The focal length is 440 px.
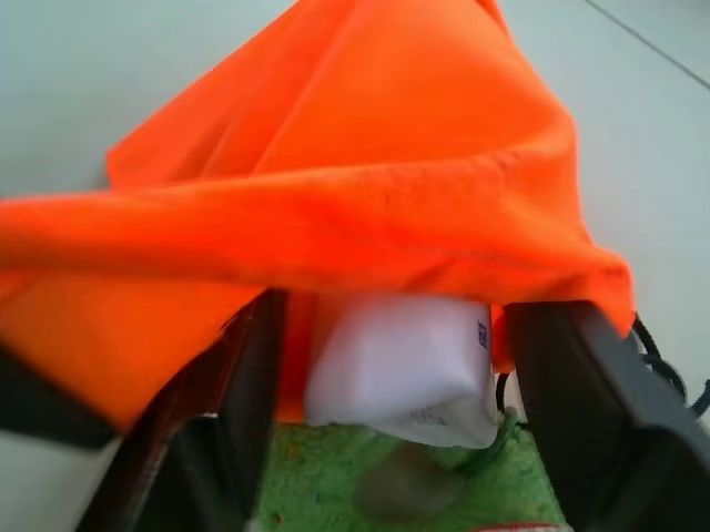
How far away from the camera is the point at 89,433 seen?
59 mm

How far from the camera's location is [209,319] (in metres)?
0.064

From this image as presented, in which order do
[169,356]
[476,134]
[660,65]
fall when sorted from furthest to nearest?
[660,65] > [476,134] > [169,356]

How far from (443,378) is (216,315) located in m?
0.037

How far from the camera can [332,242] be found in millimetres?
63

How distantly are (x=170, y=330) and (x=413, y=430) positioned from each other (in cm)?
4.8

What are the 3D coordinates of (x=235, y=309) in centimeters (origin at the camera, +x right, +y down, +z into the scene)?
(-1.7, 0.7, 6.7)

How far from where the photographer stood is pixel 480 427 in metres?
0.082

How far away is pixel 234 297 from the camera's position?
0.067 metres

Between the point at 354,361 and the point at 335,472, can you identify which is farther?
the point at 335,472

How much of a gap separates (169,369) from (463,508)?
3.61 inches

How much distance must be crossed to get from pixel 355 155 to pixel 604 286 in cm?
4.9

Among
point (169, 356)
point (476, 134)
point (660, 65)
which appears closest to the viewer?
point (169, 356)

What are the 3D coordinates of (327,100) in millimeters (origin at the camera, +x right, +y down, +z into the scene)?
(-5, -36, 94)

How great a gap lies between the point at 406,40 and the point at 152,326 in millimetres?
86

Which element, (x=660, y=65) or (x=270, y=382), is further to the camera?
(x=660, y=65)

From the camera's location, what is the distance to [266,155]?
90 millimetres

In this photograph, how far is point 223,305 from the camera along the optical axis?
0.214ft

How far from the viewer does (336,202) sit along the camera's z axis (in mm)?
60

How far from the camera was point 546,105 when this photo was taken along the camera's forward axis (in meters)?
0.093

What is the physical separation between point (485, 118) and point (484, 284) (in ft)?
0.125

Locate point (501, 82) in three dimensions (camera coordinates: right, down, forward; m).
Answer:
(0.033, -0.040, 0.094)
